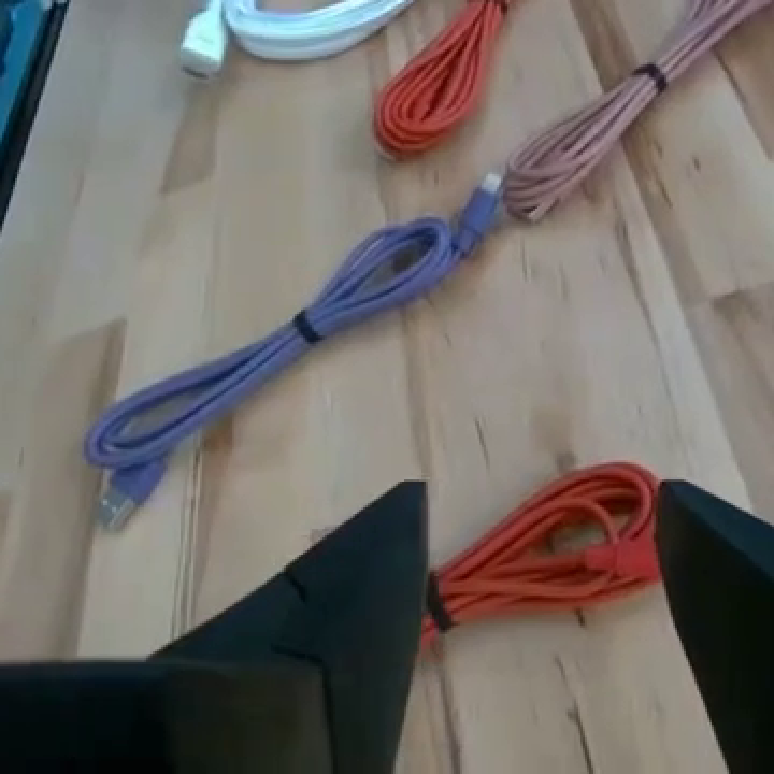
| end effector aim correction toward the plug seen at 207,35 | 15.2 centimetres left and 10.1 centimetres up. |
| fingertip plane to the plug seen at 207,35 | 29.4 centimetres. |
